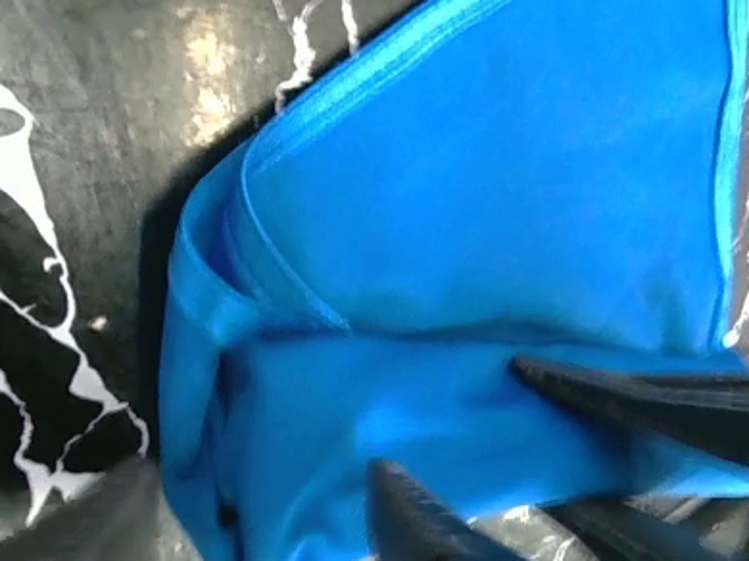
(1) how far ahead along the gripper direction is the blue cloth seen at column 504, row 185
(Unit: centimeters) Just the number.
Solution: 7.3
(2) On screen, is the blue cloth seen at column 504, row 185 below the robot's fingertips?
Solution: no
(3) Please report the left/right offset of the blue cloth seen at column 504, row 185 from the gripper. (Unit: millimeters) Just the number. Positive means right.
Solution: 59
